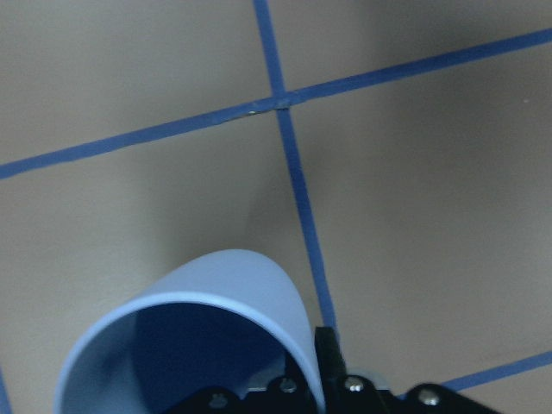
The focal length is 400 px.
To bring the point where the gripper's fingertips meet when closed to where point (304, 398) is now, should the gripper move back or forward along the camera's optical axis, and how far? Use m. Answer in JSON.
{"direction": "back", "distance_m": 0.052}

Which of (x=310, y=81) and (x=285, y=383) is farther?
(x=310, y=81)

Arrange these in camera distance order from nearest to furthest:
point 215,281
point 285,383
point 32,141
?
point 285,383, point 215,281, point 32,141

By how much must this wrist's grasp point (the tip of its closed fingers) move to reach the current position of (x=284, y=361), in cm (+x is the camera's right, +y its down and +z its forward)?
(-0.9, 2.5, 5.4)

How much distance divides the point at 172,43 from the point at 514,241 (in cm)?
28.5

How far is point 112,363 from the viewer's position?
151mm

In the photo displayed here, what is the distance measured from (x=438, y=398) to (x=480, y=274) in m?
0.220

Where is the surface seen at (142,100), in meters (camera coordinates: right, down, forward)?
(-0.094, -0.075, 0.278)

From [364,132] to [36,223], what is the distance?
0.239 m

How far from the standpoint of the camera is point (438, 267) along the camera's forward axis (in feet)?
0.961

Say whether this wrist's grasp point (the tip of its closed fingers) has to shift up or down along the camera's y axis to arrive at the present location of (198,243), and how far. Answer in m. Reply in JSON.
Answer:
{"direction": "up", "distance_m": 0.033}

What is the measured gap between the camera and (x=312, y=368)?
0.123m

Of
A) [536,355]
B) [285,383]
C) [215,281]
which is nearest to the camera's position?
[285,383]

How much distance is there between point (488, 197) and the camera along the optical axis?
292 millimetres

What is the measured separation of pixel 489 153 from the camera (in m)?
0.291

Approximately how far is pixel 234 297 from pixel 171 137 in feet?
0.597

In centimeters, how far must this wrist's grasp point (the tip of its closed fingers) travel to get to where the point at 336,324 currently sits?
13.7

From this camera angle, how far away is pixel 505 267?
29.5cm

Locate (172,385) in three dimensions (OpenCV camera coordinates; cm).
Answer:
(-4.6, 7.8, 17.6)

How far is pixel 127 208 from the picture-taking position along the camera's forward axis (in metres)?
0.281

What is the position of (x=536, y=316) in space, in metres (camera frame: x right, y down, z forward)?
(0.193, 0.080, 0.298)

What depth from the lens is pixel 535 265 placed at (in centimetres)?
29.6

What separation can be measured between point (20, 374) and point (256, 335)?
185 millimetres

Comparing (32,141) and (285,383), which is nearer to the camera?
(285,383)

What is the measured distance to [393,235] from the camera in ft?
0.952

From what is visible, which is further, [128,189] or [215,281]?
[128,189]

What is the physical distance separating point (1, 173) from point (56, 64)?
8.5 centimetres
